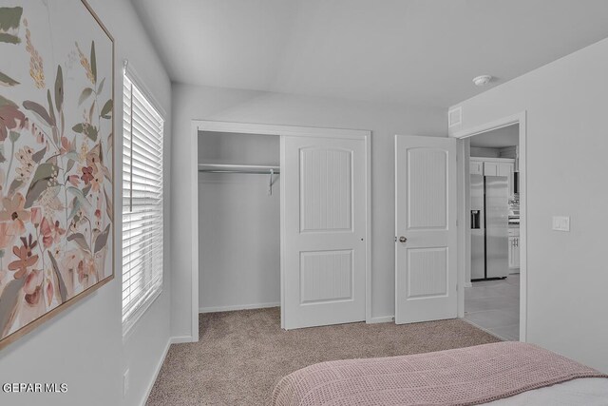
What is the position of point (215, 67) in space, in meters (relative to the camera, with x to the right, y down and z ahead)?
(-0.77, -1.17, 2.87)

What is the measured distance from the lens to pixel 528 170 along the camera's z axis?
114 inches

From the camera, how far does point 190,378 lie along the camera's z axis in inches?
99.3

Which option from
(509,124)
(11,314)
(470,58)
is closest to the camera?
(11,314)

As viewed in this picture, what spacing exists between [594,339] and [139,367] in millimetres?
3120

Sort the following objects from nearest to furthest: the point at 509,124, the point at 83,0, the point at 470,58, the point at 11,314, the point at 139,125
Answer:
the point at 11,314, the point at 83,0, the point at 139,125, the point at 470,58, the point at 509,124

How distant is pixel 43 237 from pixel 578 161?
3.24 meters

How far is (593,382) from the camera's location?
53.4 inches

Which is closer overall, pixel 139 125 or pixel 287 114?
pixel 139 125

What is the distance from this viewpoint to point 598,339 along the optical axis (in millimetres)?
2324

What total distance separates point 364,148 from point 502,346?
2.50 m

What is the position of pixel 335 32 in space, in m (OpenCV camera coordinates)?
(0.22, -1.16, 2.26)

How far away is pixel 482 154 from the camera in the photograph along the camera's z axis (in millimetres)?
6918

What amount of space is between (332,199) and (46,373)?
9.55 ft

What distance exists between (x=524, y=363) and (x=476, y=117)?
111 inches

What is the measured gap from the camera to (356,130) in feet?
12.2

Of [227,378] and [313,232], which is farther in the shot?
[313,232]

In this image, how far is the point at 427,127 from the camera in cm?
396

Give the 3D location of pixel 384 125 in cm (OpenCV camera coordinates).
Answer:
(93, -89, 384)

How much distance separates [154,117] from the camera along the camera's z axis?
2.59 meters

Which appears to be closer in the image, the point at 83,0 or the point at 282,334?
the point at 83,0

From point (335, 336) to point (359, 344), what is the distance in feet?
0.95

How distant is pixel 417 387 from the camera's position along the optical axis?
1.31 m
